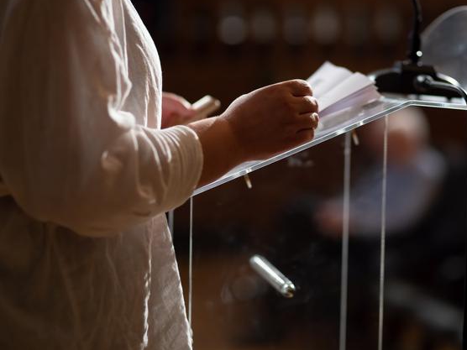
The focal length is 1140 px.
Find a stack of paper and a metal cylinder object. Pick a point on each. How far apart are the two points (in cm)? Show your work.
Stack of paper: at (341, 88), depth ≈ 142.4 cm
Metal cylinder object: at (272, 275), depth ≈ 149.7 cm
Gap in the image plane ≈ 25.7 cm
Depth gap = 149.7 - 142.4 = 7.3 cm
Distance = sqrt(gap in the image plane^2 + depth gap^2) = sqrt(25.7^2 + 7.3^2) = 26.7 cm
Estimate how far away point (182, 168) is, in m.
1.158
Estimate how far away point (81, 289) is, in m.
1.181
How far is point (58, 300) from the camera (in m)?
1.179
